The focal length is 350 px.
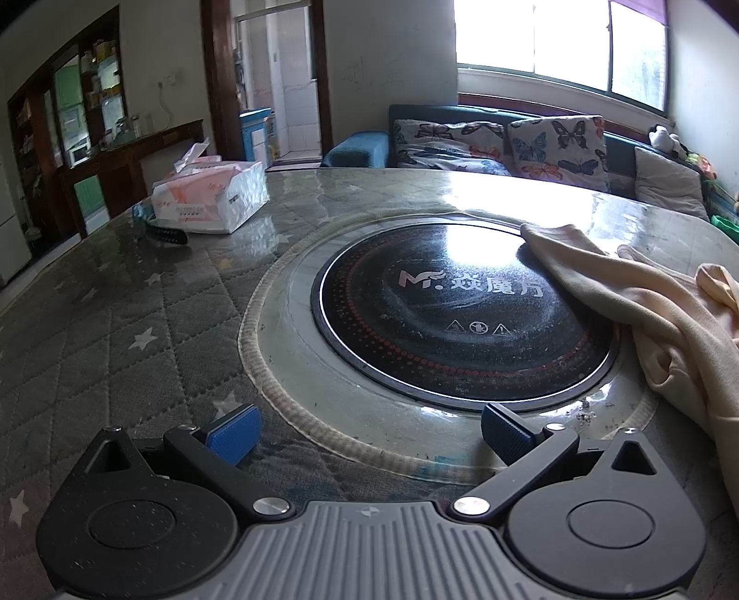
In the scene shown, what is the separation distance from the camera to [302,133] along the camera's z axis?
381.0 cm

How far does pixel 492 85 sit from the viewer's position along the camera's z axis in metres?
1.991

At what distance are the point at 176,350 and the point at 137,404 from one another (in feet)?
0.158

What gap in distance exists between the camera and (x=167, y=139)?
1676mm

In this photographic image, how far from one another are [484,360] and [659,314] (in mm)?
136

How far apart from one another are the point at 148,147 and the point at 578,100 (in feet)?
9.976

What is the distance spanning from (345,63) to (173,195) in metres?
1.890

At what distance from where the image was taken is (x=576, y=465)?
0.262ft

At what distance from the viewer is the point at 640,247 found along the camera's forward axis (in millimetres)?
307

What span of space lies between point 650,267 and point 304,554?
0.296 meters

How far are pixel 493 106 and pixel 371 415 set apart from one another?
8.003 ft

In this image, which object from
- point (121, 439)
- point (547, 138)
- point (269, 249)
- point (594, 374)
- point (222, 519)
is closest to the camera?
point (222, 519)

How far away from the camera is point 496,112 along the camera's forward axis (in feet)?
5.235

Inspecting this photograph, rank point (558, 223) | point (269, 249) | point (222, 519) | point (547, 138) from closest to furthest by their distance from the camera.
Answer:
point (222, 519) → point (269, 249) → point (558, 223) → point (547, 138)

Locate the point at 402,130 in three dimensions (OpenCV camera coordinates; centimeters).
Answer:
(16.8, -104.6, 163.5)

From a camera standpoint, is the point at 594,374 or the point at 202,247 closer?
the point at 594,374

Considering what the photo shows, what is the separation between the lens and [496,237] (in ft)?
1.036

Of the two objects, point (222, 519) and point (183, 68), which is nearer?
point (222, 519)

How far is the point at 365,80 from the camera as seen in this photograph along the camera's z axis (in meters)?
1.659

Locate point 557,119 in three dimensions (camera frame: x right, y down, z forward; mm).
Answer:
(1025, -1135, 1442)

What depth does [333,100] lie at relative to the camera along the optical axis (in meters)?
1.751

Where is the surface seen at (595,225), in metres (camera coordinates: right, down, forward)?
(0.276, -0.122, 0.347)

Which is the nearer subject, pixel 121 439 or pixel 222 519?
pixel 222 519
